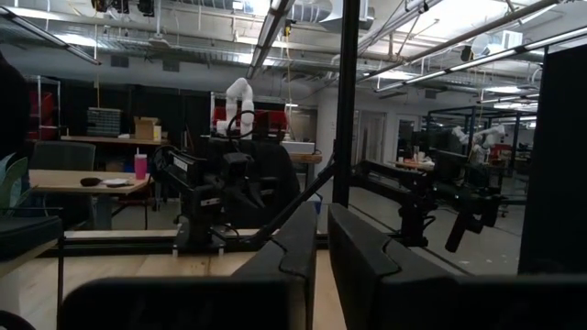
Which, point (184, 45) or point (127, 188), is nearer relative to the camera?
point (127, 188)

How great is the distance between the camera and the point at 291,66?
4.893 metres

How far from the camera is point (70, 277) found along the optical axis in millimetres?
572

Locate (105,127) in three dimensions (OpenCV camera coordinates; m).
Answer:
(-2.448, -0.516, 3.799)

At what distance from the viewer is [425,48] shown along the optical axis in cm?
452.1

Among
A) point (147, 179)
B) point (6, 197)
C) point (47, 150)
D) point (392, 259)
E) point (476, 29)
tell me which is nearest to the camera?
point (392, 259)

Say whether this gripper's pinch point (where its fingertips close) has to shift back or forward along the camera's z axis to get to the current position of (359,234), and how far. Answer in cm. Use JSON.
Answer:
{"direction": "back", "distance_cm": 3.1}

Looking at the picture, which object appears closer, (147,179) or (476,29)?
(147,179)

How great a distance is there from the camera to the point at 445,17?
3.744 m

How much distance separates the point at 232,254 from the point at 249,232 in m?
0.150

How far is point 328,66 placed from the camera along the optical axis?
4.901 m

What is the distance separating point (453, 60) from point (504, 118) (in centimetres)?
127.4

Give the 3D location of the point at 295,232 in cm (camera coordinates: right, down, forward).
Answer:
(0.0, 1.7, 8.0)

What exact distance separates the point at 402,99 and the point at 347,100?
15.351 feet

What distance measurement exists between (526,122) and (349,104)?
204.97 inches

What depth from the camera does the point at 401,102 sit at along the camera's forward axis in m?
5.016

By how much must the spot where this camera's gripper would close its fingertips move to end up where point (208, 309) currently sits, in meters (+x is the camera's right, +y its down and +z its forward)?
(-0.021, -0.002, -0.074)

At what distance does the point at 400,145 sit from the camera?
5034mm

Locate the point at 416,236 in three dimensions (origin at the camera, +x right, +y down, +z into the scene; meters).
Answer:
(0.362, 0.204, 0.882)

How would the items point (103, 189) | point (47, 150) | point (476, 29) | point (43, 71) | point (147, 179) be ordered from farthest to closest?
point (43, 71) > point (476, 29) > point (47, 150) > point (147, 179) > point (103, 189)

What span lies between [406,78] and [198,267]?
5.085 metres

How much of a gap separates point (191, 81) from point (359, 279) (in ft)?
17.216

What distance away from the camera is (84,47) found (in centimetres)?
448.8

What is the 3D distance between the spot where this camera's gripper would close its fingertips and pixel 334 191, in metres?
0.700

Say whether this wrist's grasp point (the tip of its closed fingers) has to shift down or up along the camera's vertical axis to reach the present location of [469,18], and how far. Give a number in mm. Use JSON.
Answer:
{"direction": "up", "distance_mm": 1893}

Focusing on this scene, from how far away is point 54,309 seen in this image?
1.554 ft

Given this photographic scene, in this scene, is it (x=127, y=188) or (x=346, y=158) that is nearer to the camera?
(x=346, y=158)
